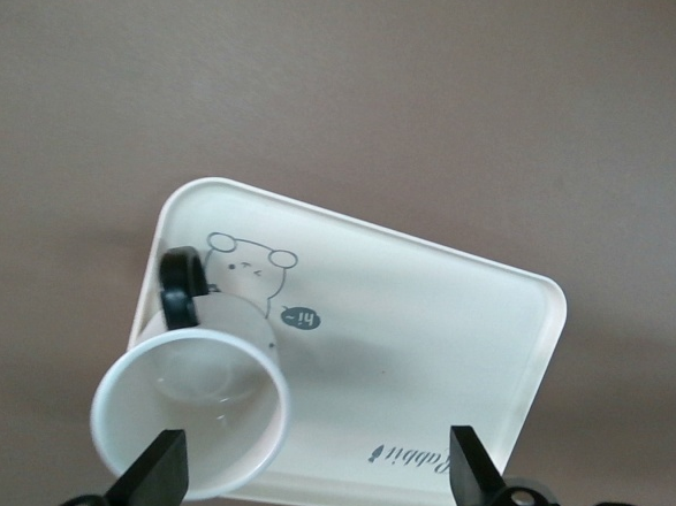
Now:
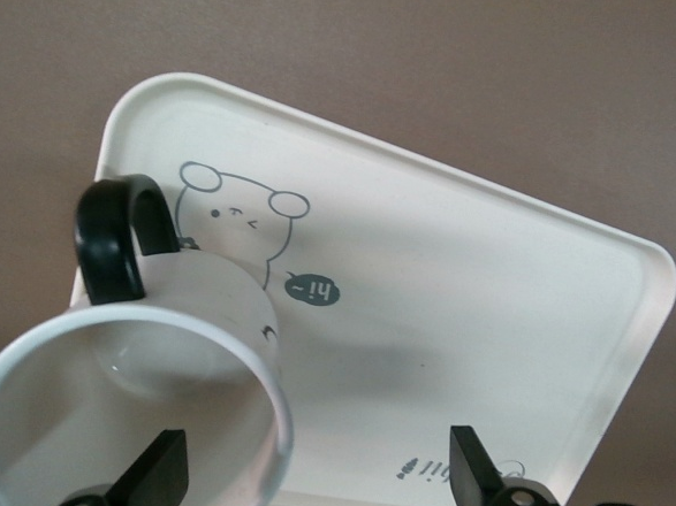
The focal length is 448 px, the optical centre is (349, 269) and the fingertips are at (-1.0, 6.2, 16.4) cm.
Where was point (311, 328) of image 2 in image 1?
[300, 346]
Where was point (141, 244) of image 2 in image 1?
[192, 290]
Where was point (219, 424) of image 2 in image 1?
[234, 418]
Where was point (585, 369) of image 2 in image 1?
[507, 371]
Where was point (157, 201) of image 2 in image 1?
[197, 262]
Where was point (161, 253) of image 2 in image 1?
[198, 295]
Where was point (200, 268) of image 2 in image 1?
[226, 304]
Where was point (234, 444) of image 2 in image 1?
[245, 430]
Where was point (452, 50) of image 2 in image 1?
[392, 151]
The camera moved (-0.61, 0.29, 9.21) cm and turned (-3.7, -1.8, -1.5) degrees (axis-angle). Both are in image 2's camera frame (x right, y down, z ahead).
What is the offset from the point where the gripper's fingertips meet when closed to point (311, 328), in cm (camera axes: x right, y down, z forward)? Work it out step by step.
In image 1: (300, 346)
Lens distortion: small
Without the rotation = (300, 346) rotated by (3.7, 1.8, 1.5) degrees = (313, 315)
Disparity in y = 315 - 328 = -13 px
Pixels from centre = 315 - 269 = 46 px
Depth = (focal length × move down - pixels from centre × move ahead) / disparity = (448 × 0.29 - 46 × 9.21) / (-13) = (129.92 - 423.66) / (-13) = -293.74 / (-13) = 22.6 cm
Right of the camera = (x - centre x) × depth / focal length = (311 - 349) × 22.6 / 448 = -1.9 cm
Down from the camera = (y - centre y) × depth / focal length = (328 - 269) × 22.6 / 448 = 3.0 cm
From the fingertips = (right, down, depth) - fingertips = (-1.9, 3.0, 22.6) - (-1.0, 6.2, 16.4) = (-0.9, -3.2, 6.2) cm
Between the fingers? no
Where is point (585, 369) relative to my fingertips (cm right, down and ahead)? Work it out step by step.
In image 1: (507, 371)
Lens distortion: small
Without the rotation = (507, 371) rotated by (3.7, 1.8, 1.5) degrees = (518, 346)
Disparity in x = 518 - 585 = -67 px
Pixels from centre = 518 - 349 = 169 px
Depth = (focal length × move right - pixels from centre × move ahead) / disparity = (448 × (-0.61) - 169 × 9.21) / (-67) = (-273.28 - 1556.49) / (-67) = -1829.77 / (-67) = 27.3 cm
Right of the camera ≈ 14.6 cm
Down from the camera ≈ 6.2 cm
From the fingertips = (right, down, depth) - fingertips = (14.6, 6.2, 27.3) - (-1.0, 6.2, 16.4) = (15.6, 0.0, 10.9) cm
Between the fingers? no
